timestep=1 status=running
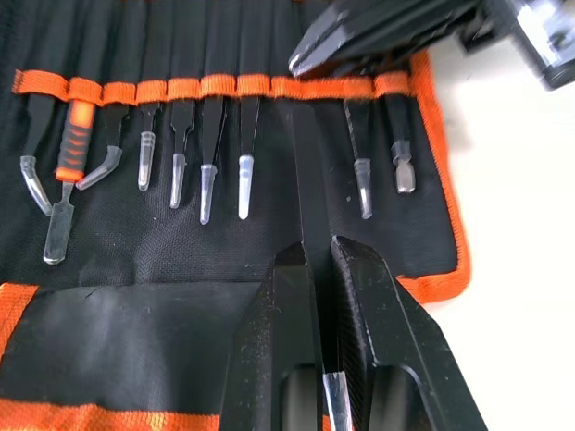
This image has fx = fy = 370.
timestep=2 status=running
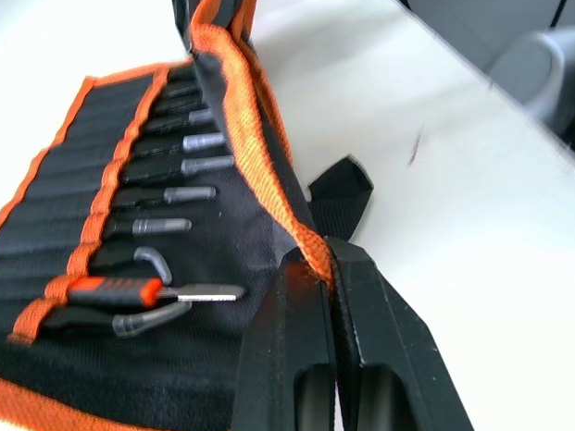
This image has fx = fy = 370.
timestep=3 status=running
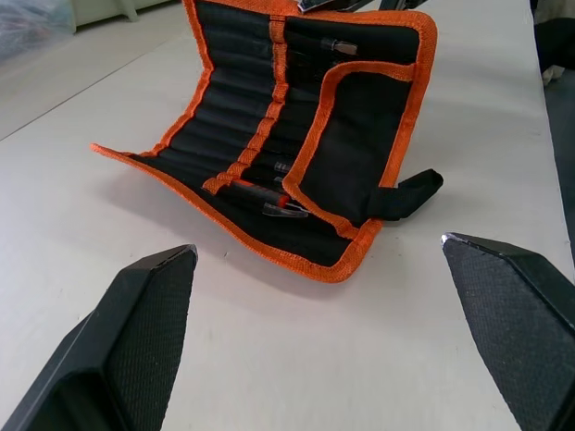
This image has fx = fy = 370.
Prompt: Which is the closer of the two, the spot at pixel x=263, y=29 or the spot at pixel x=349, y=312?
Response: the spot at pixel x=349, y=312

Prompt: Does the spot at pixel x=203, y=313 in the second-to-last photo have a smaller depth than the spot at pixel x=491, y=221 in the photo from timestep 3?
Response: yes

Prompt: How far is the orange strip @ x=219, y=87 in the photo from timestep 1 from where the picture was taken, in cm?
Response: about 16.0 centimeters

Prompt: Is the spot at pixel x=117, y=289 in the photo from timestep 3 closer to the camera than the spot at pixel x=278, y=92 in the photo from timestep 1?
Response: yes

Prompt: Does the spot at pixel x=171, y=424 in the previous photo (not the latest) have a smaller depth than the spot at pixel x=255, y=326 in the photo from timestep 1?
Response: no

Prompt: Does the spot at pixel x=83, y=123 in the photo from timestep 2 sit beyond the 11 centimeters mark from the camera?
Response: yes

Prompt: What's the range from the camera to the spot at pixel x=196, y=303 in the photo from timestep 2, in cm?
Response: about 13.3 centimeters

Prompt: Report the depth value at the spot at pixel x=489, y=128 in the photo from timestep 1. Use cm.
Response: about 15.7 centimeters

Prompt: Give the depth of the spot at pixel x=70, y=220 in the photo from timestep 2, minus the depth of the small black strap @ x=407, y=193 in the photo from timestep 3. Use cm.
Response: -3.0 centimeters

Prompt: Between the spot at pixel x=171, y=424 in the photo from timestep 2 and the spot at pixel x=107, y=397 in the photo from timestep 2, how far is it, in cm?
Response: about 2.2 centimeters

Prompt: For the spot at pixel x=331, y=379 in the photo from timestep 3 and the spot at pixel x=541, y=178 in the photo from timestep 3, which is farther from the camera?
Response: the spot at pixel x=541, y=178 in the photo from timestep 3

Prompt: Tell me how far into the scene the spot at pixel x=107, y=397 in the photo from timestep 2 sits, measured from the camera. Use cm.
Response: about 11.0 centimeters

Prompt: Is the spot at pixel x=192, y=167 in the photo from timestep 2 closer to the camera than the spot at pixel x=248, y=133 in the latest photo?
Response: yes

